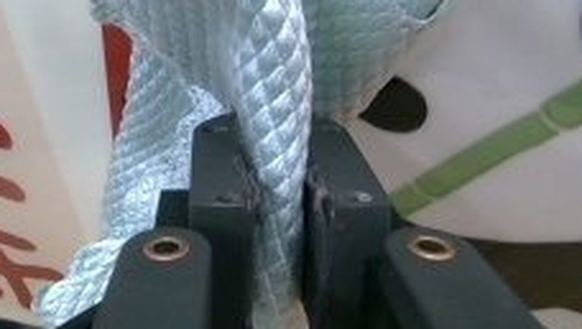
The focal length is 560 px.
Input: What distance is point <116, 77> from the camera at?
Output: I'd say 10.4 cm.
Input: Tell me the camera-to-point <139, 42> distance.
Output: 9.0 cm or so.
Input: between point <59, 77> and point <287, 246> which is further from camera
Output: Point <59, 77>.
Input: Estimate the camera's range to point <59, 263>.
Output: Depth: 16.8 cm.
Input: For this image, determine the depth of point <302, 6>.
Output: About 8.5 cm.
